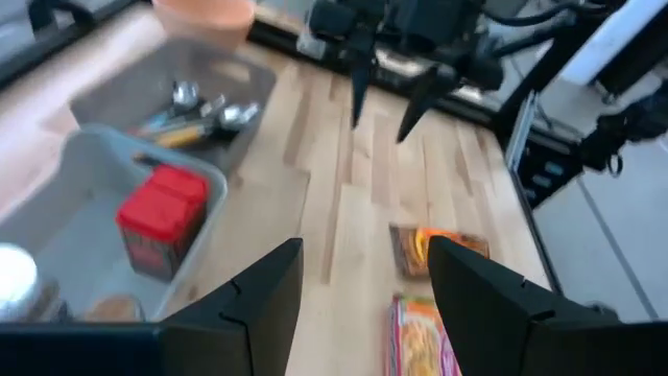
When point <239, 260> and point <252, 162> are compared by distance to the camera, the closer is point <239, 260>.
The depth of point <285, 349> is 0.084 meters.
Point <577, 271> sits 1.865 meters from the camera.
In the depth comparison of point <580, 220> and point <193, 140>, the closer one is point <193, 140>.
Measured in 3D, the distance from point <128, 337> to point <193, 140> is 0.400 meters.
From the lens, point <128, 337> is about 0.036 meters away.
